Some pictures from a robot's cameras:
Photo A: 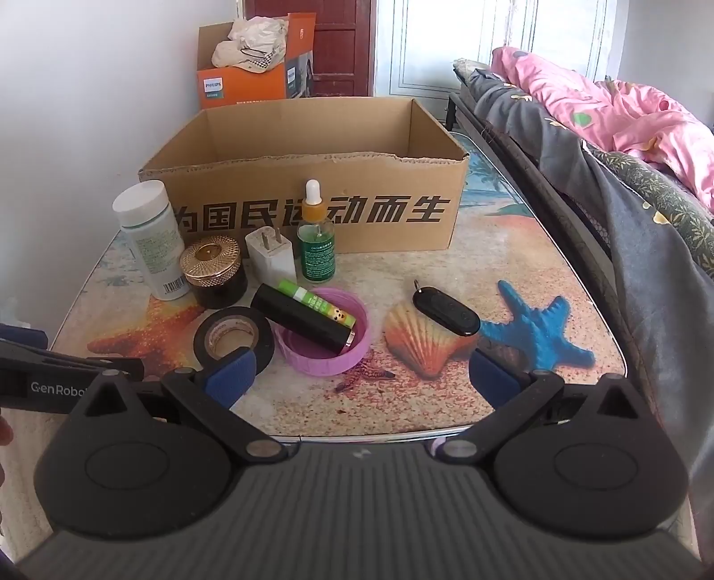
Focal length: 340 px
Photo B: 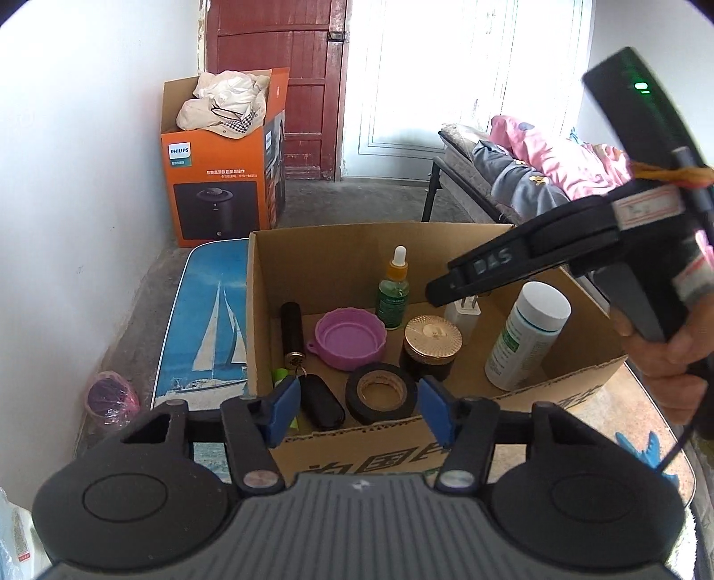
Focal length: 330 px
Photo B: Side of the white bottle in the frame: right.
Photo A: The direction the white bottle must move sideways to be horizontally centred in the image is right.
